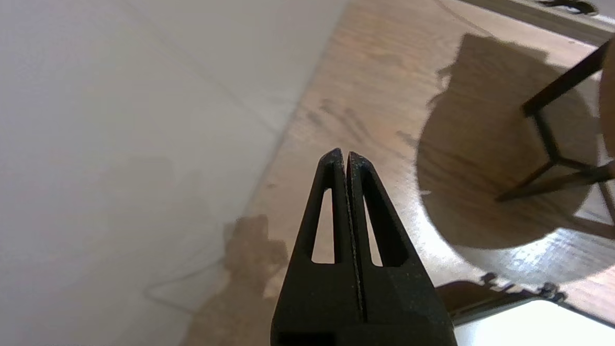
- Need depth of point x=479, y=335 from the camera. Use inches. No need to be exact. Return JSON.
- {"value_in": 21}
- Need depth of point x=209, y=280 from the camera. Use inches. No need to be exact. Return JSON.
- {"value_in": 36}
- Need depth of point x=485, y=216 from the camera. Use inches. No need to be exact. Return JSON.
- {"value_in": 33}
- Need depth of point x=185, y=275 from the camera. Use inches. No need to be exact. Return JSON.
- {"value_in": 30}
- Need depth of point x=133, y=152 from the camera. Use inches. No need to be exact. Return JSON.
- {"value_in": 17}
